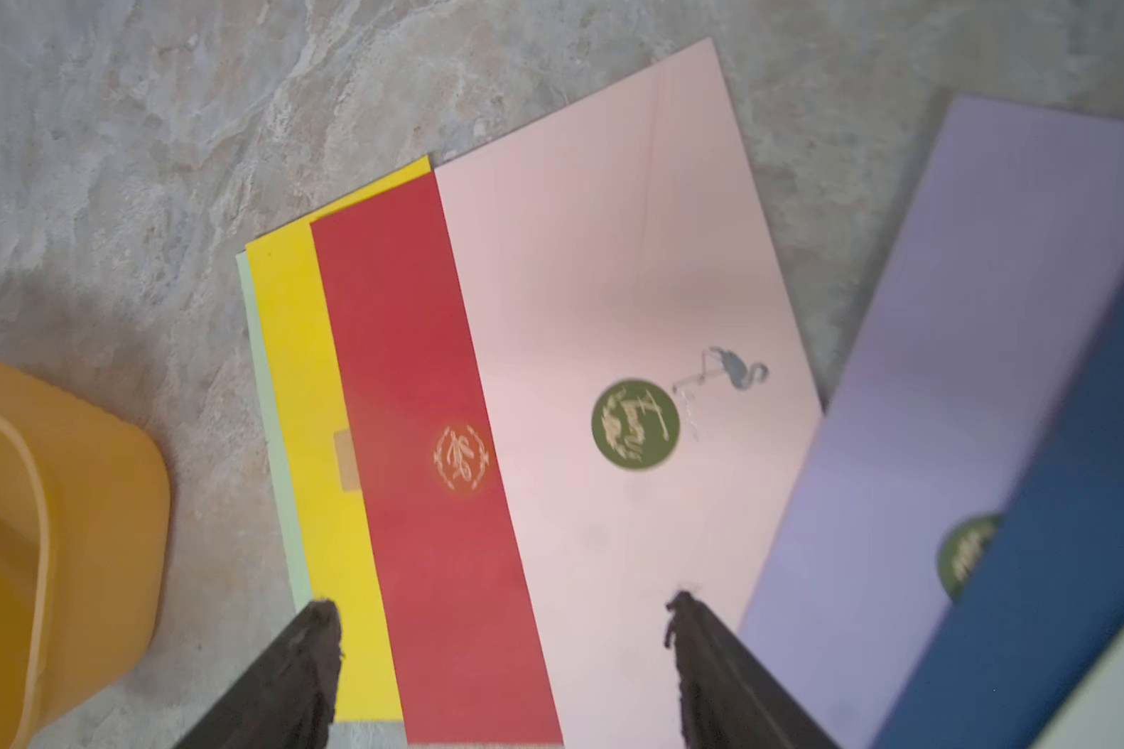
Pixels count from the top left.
Measuring horizontal pixel position from the image's left edge, is the pink envelope at pixel (614, 281) farther from that edge than the red envelope at pixel (430, 370)? yes
When the pink envelope at pixel (614, 281) is pulled away from the red envelope at pixel (430, 370), which side of the pink envelope at pixel (614, 281) goes first, left or right? right
